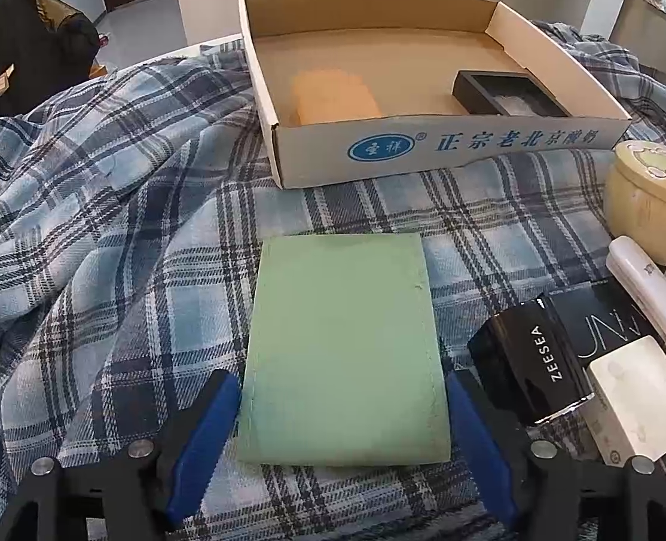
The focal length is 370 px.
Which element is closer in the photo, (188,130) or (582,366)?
(582,366)

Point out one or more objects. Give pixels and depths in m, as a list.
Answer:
- orange container (334, 97): 0.181 m
- black tray (507, 94): 0.221 m
- cardboard box (439, 147): 0.164 m
- white block (642, 402): 0.093 m
- black case (531, 369): 0.103 m

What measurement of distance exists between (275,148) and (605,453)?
0.18 metres

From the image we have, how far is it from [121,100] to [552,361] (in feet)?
0.88

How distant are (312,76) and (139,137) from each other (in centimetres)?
10.8

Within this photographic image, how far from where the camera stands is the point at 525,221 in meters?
0.17

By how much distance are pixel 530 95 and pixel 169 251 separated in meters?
0.26

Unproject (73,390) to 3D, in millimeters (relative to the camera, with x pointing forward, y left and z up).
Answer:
(116, 105, -48)

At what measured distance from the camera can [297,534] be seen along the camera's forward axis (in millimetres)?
96

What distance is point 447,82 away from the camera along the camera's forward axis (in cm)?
22.8

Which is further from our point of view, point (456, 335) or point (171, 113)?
point (171, 113)

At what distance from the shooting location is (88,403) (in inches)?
4.09

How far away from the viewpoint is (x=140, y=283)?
14.1 centimetres

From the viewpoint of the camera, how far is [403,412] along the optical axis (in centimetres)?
11.4

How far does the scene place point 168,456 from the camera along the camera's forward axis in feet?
0.23

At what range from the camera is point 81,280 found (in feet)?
0.41

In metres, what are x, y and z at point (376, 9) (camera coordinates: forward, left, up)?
(0.251, -0.035, 0.220)

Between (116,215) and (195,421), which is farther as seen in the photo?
(116,215)
